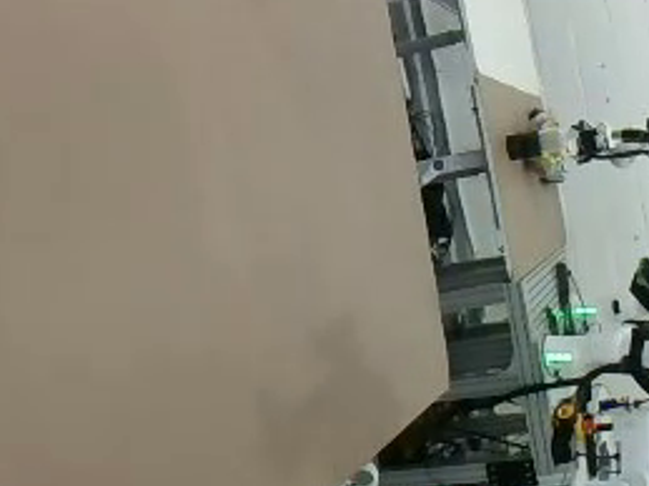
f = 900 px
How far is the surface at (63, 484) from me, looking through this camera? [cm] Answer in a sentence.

The camera sees the surface at (63, 484) at a depth of 47 centimetres.

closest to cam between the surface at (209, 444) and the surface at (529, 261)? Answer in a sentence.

Measured from the camera, the closer of the surface at (209, 444) and the surface at (529, 261) is the surface at (209, 444).

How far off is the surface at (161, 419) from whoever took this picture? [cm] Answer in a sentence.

From where the picture was taken, the surface at (161, 419) is about 57 centimetres away.

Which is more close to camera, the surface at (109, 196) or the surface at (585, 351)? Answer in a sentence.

The surface at (109, 196) and the surface at (585, 351) differ in depth, and the closer of them is the surface at (109, 196).

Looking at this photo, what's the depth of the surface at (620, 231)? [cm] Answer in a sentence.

The camera is separated from the surface at (620, 231) by 412 centimetres.

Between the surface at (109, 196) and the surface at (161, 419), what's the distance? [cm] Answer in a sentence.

As the crow flies, the surface at (109, 196) to the surface at (161, 419) is 15 centimetres.

